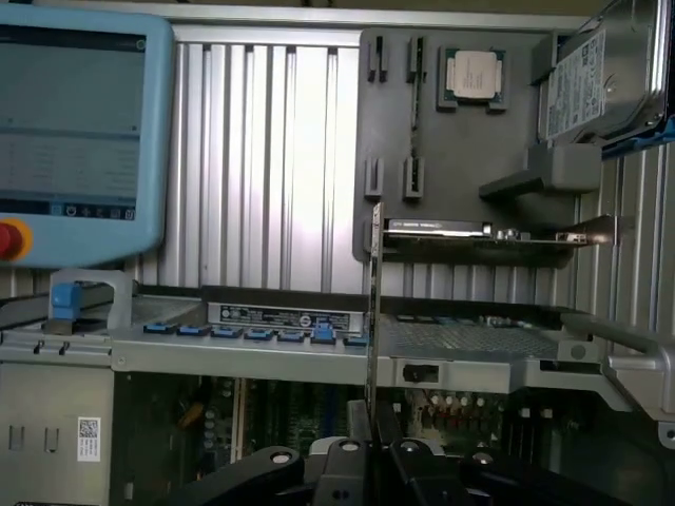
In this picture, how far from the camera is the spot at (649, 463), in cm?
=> 26.8
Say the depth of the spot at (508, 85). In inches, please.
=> 14.7
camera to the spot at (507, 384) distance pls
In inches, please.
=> 9.1
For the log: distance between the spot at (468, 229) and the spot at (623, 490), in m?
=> 0.215
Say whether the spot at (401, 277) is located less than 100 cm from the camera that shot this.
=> yep
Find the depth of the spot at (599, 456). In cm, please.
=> 32.1
